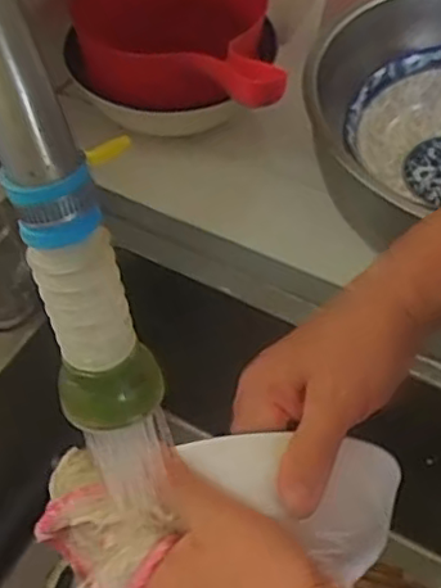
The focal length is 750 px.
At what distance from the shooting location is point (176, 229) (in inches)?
23.44

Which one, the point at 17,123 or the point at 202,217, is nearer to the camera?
the point at 17,123

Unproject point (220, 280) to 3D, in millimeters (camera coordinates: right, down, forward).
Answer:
(-1, -10, 565)

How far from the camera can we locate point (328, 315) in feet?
1.22

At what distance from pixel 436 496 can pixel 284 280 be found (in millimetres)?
210

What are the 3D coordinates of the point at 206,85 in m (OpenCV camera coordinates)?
(-0.012, -0.161, 0.587)

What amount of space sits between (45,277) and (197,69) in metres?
0.35

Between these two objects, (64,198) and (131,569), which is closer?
(64,198)

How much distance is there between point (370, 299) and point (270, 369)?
2.27 inches

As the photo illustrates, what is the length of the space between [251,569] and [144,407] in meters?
0.09

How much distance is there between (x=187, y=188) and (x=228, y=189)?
0.04 metres

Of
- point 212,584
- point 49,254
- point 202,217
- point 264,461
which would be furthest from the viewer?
point 202,217

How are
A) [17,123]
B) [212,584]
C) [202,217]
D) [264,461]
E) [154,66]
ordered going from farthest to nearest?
1. [202,217]
2. [154,66]
3. [264,461]
4. [212,584]
5. [17,123]

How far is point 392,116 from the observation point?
62.7cm

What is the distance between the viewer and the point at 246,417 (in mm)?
362

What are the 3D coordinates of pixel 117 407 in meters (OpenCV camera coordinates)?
(-0.040, 0.044, 0.284)

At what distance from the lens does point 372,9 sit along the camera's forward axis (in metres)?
0.61

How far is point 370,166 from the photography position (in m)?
0.61

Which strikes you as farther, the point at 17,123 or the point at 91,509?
the point at 91,509

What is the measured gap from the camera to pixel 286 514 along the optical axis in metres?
0.35

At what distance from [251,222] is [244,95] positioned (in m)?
0.20

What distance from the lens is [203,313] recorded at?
67.4 centimetres

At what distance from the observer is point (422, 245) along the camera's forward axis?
374 millimetres
